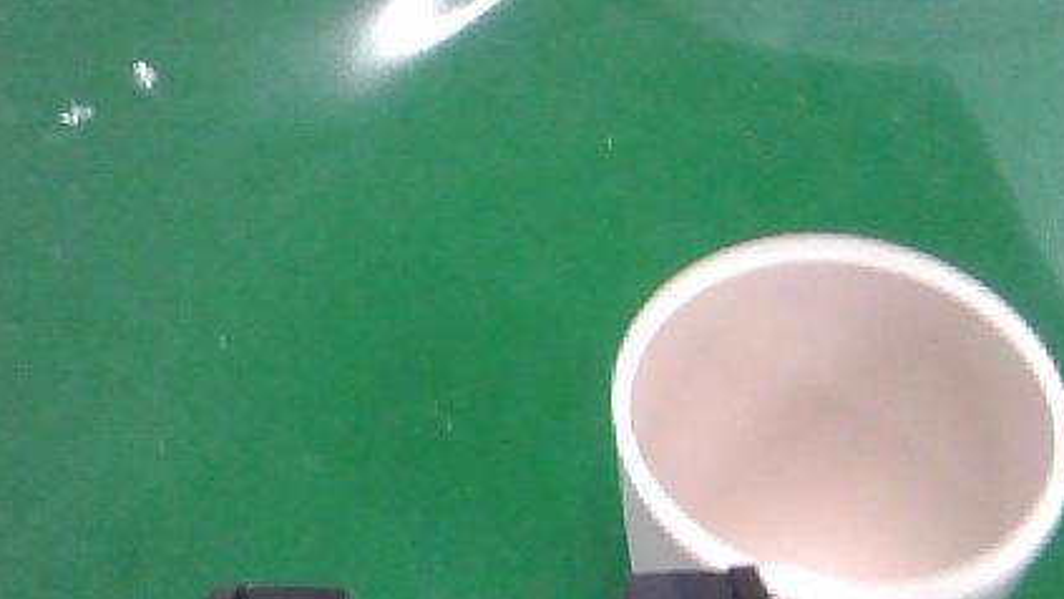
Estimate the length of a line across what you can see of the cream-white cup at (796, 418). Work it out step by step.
Actual span ≈ 8.0 cm
Edge pixels: (640, 314), (1025, 572)
Apparent span = sqrt((1025 - 640)^2 + (572 - 314)^2) = 463 px
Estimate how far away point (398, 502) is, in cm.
33.6
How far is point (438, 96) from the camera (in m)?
0.445
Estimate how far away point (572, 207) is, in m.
0.402
